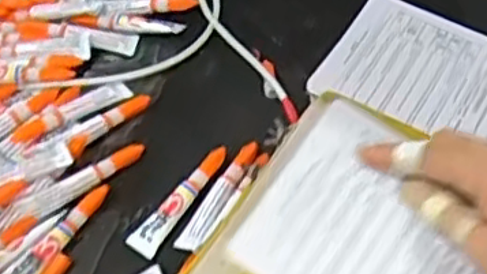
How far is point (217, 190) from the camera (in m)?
0.497
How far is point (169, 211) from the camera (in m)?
0.503
